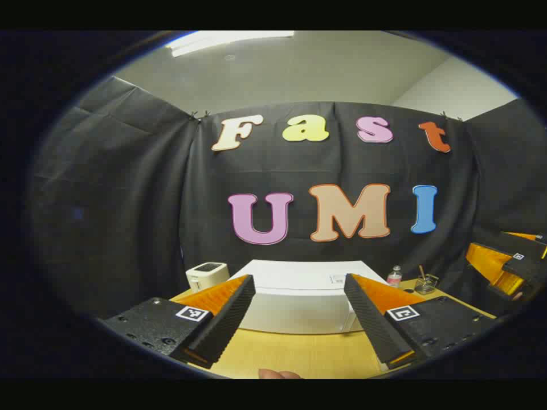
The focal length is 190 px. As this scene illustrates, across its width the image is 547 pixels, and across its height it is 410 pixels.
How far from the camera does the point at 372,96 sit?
1.396 metres

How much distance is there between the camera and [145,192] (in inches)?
26.84

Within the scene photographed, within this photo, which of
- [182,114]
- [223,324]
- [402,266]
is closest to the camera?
[223,324]

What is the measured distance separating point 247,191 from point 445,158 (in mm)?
1012

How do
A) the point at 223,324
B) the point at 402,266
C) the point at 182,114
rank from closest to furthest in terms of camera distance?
the point at 223,324
the point at 402,266
the point at 182,114

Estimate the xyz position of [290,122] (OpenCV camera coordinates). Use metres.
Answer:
(0.070, -0.440, 0.774)

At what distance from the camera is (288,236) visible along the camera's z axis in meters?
0.754

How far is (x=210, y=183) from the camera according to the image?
2.690 ft

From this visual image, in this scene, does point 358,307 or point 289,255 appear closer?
point 358,307

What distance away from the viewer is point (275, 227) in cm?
76.6

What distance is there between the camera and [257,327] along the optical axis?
35.2cm

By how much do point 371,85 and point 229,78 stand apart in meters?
1.406

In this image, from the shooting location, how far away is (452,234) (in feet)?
1.664

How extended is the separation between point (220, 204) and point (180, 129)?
1.732ft

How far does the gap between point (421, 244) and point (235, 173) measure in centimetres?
92.0

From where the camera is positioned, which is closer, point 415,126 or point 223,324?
point 223,324

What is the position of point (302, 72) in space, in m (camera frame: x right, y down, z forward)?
(0.203, -1.404, 1.242)

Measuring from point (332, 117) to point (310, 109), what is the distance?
0.118 meters

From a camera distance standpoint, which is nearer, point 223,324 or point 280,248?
point 223,324

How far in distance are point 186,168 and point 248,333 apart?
0.861 metres

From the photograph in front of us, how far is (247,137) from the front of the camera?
807mm

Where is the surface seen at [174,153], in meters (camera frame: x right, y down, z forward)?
(-0.515, -0.294, 0.797)

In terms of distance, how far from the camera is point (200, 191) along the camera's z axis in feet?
2.708
